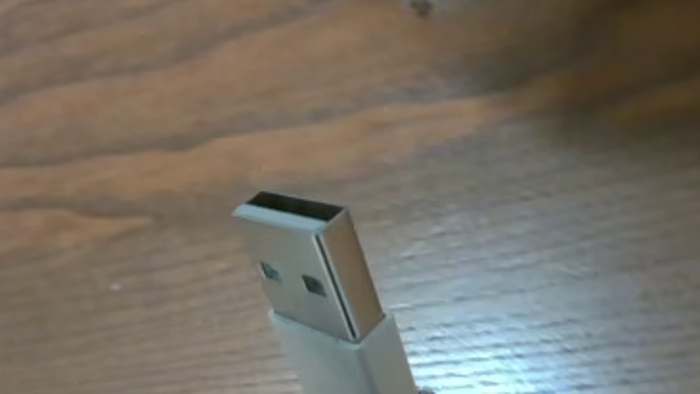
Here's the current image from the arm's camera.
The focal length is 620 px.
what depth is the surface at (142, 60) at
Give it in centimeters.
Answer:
19.7 cm.
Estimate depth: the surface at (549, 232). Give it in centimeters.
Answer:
15.8 cm.
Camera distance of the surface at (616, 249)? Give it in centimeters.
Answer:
15.2 cm.
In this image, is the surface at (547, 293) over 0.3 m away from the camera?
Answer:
No.
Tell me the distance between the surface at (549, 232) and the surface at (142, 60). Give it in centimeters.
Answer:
13.2 cm.
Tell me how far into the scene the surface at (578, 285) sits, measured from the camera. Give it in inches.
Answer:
6.2 in.
